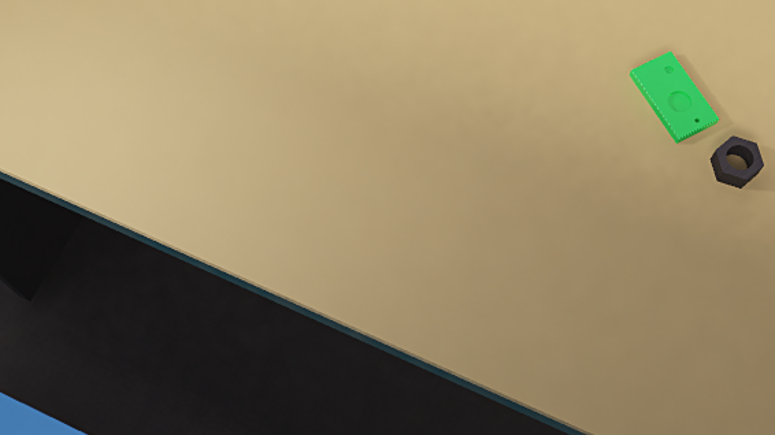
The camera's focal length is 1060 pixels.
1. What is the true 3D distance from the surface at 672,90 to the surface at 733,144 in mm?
76
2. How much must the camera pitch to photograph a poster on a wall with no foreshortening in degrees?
68
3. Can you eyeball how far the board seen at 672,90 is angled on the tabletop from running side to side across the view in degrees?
63
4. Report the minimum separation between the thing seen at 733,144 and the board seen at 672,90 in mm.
23
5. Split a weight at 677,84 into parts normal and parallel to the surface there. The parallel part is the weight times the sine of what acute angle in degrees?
1
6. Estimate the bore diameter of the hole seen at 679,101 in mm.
22
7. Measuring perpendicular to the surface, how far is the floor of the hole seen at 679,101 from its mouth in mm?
4
